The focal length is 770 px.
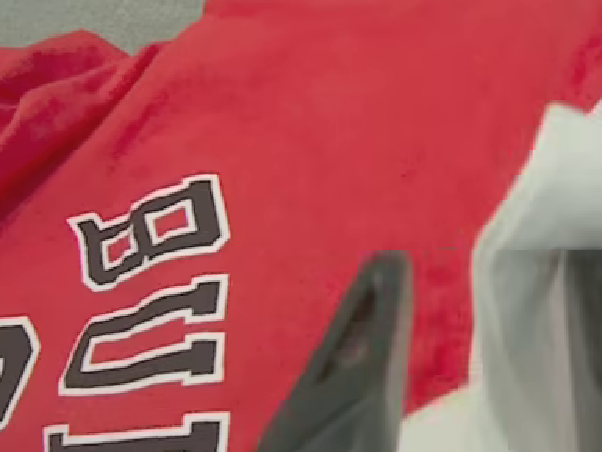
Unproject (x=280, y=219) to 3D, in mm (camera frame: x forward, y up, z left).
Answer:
(205, 1, 5)

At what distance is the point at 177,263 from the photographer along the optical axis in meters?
0.215

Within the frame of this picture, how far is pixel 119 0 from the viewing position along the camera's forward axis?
0.315m

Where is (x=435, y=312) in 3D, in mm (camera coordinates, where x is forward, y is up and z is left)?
(168, -19, -29)

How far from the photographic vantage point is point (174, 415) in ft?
0.629

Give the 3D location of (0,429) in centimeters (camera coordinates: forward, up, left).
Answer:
(22.7, -5.5, 7.9)

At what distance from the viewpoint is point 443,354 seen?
0.161 meters

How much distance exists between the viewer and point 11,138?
263 mm

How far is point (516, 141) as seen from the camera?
17.9 centimetres

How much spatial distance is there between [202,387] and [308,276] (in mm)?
35

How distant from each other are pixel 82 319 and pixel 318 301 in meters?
0.076

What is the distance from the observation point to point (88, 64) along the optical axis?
0.288 meters

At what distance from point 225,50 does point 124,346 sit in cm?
9.0

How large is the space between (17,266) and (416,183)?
13.2 centimetres

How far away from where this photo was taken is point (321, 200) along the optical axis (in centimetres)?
20.2

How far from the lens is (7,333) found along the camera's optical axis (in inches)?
9.54

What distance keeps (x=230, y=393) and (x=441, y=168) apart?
72mm
